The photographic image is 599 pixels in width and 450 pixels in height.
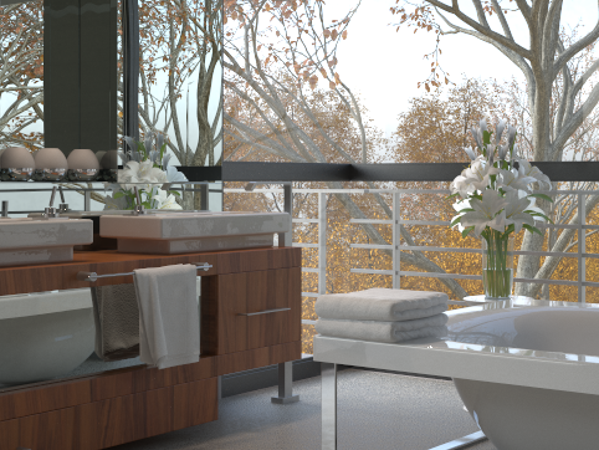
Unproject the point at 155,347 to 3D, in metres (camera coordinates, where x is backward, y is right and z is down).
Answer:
(-3.99, -0.50, 0.43)

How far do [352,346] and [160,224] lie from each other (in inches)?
44.2

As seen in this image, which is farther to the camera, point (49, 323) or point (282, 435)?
point (282, 435)

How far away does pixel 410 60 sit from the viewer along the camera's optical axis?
806cm

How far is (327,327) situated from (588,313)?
3.96 feet

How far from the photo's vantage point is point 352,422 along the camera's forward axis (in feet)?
15.0

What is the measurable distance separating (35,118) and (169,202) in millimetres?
659

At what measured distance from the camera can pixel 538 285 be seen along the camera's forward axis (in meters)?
17.4

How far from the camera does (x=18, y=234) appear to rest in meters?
3.74

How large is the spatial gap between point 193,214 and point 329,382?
58.3 inches

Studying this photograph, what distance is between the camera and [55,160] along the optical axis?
4389mm

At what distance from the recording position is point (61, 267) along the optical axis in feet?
12.5

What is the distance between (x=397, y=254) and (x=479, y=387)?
6895 millimetres

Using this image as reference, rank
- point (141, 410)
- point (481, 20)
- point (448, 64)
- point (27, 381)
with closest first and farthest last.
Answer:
point (27, 381) < point (141, 410) < point (448, 64) < point (481, 20)

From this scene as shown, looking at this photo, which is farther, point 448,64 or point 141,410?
point 448,64

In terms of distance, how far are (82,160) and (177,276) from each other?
74cm

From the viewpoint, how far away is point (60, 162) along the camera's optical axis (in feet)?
14.4

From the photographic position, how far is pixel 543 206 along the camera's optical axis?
58.4 ft

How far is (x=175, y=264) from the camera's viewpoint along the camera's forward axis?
13.8 feet

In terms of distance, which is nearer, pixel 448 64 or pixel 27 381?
pixel 27 381

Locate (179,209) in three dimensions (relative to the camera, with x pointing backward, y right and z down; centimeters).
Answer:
(-486, -52, -7)

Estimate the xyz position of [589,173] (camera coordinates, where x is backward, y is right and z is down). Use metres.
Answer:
(-4.93, 1.32, -0.23)

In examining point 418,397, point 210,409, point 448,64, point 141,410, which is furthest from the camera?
point 448,64
